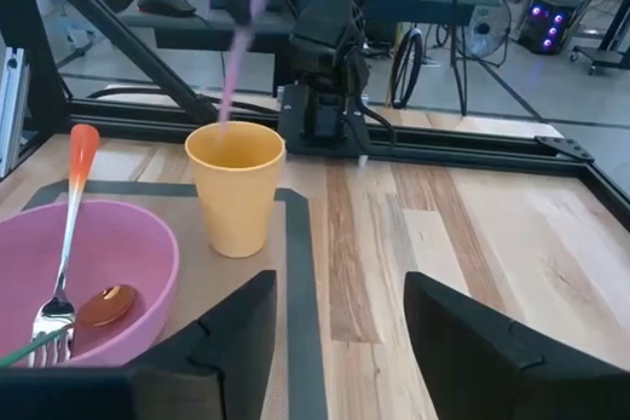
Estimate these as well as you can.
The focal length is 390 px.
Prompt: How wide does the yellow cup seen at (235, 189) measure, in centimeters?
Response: 6.9 centimeters, roughly.

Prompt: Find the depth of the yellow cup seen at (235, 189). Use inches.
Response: Somewhere near 11.9 inches.

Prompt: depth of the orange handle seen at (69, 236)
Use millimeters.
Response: Approximately 285 millimeters.

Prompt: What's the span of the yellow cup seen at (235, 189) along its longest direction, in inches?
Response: It's about 4.6 inches long.

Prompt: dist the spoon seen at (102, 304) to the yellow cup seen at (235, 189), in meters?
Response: I get 0.133 meters.

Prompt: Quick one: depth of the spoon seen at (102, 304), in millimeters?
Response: Around 296 millimeters.

